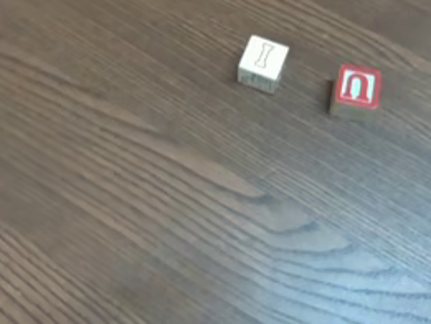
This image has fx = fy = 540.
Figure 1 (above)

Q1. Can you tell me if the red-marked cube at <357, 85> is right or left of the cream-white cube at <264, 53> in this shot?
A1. right

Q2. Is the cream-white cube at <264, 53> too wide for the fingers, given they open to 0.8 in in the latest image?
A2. yes

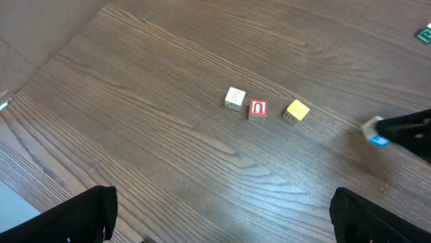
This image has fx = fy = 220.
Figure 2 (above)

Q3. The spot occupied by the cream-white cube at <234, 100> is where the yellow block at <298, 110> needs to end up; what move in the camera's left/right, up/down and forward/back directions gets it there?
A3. left: 4.4 in, up: 0.7 in and forward: 0.5 in

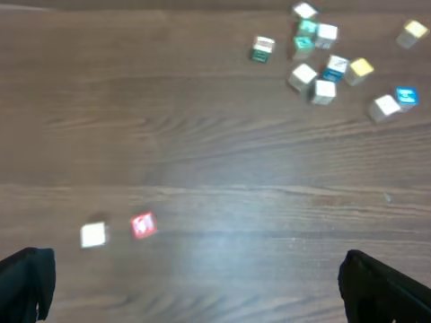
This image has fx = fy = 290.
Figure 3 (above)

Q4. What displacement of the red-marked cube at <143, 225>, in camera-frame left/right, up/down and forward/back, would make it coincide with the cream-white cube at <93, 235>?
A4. left: 2.7 in, down: 0.5 in and back: 0.1 in

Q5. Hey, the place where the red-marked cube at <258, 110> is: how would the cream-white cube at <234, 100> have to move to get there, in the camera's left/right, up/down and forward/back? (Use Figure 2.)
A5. right: 1.6 in, down: 0.8 in and back: 0.3 in

